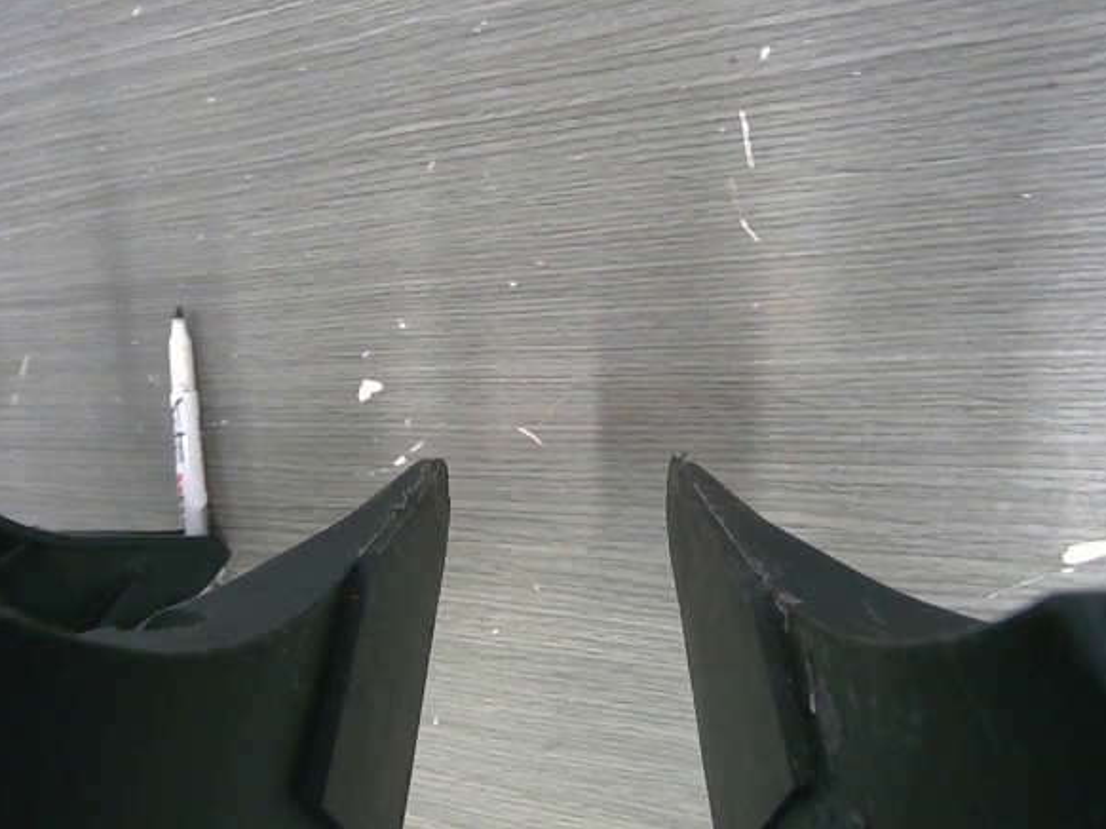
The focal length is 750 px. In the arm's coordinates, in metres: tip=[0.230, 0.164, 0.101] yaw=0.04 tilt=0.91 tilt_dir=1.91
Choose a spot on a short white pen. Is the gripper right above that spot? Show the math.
Short white pen: at (185, 402)
Where the gripper would land: (658, 433)
Gap right in the image ≈ -0.191 m
Gap up in the image ≈ 0.008 m
Image right, in the arm's axes = (cos(yaw), sin(yaw)) = (cos(0.04), sin(0.04)) = (0.999, 0.040)
Image up, in the arm's axes = (-sin(yaw), cos(yaw)) = (-0.040, 0.999)
Move = gap right · image right + gap up · image up = -0.191 · (0.999, 0.040) + 0.008 · (-0.040, 0.999) = (-0.191, 0.000) m
New position = tip + move = (0.230, 0.164) + (-0.191, 0.000) = (0.039, 0.164) m
Length of the move = √((-0.191)² + 0.000²) = 0.191 m
Lined up (within 0.02 m)? 0.191 ≥ 0.02, so no
